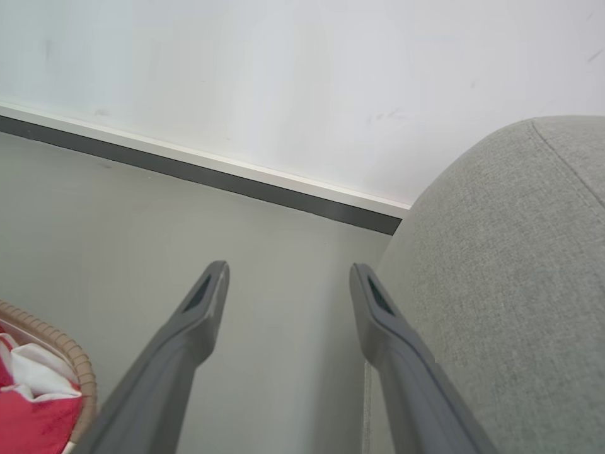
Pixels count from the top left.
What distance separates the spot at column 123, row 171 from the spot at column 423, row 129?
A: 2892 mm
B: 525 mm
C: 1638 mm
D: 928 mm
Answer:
B
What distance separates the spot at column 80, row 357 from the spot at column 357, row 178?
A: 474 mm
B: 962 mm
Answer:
A
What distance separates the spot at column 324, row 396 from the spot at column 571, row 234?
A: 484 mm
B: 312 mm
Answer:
B
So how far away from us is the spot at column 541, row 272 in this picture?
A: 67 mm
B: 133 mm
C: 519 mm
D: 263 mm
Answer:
B
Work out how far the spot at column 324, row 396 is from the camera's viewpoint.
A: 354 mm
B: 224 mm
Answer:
A
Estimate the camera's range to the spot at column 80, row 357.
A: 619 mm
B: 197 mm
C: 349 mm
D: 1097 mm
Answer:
B
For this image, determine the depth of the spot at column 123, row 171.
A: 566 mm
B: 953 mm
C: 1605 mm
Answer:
A
